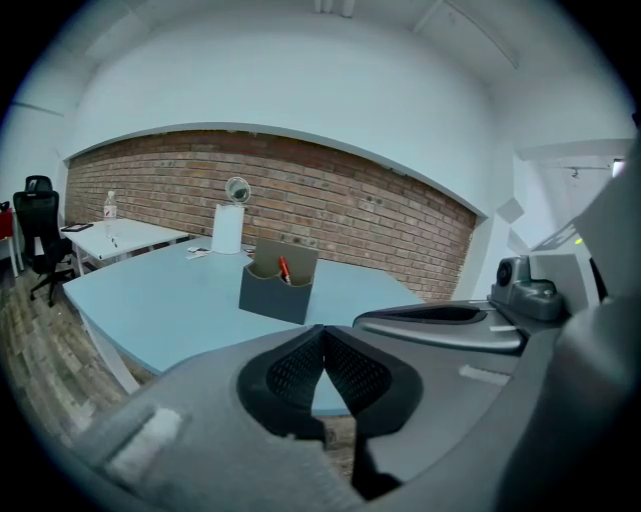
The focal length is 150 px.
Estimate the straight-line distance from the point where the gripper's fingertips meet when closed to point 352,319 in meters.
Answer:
0.305

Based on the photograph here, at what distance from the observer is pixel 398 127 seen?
0.661m

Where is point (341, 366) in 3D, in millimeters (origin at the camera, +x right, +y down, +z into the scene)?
(12, 74, 85)

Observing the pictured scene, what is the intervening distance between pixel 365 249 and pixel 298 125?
2.622ft

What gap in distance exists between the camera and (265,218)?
32.79 inches

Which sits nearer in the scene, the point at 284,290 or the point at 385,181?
the point at 284,290

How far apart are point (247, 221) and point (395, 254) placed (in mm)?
964

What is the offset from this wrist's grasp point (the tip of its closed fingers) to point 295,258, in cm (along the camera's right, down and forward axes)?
(-7.0, -4.3, 24.8)

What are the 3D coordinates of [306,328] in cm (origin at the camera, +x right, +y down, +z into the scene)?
(-1.1, 5.4, 10.1)

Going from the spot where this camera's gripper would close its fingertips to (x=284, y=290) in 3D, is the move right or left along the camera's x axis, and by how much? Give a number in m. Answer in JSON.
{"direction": "left", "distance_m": 0.087}

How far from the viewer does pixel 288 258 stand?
0.357 m

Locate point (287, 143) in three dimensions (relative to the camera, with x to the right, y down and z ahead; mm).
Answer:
(-196, -640, 748)

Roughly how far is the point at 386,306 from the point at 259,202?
819mm

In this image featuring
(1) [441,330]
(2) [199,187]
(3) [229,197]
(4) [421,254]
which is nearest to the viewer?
(1) [441,330]

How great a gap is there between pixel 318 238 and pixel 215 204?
66.3 cm

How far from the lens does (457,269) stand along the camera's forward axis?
1.078 metres

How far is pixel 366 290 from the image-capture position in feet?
1.947

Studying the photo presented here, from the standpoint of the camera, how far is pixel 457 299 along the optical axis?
109.1cm

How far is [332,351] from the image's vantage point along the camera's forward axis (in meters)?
0.095

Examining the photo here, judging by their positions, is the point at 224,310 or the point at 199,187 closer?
the point at 224,310

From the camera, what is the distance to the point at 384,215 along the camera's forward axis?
907 mm

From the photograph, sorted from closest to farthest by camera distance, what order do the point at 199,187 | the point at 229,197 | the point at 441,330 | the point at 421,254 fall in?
1. the point at 441,330
2. the point at 229,197
3. the point at 199,187
4. the point at 421,254

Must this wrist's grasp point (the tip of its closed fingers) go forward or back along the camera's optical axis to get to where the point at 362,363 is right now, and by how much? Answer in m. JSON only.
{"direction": "back", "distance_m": 0.041}

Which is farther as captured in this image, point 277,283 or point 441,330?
point 277,283

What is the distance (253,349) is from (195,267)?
1.707 ft

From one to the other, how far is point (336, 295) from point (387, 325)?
1.395ft

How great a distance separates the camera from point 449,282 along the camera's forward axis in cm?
109.5
